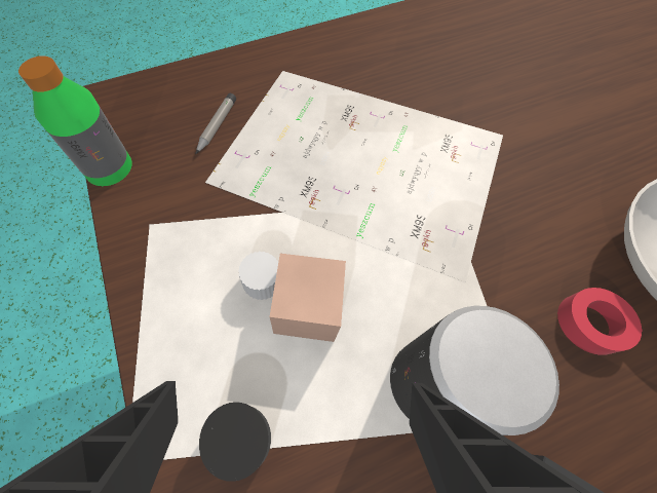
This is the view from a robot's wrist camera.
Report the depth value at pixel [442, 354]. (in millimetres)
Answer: 222
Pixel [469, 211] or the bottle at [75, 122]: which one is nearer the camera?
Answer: bottle at [75, 122]
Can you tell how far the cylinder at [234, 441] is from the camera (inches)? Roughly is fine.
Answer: 10
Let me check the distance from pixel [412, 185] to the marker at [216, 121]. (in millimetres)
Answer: 247
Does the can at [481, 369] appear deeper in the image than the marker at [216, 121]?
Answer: no
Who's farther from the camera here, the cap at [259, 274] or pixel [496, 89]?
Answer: pixel [496, 89]
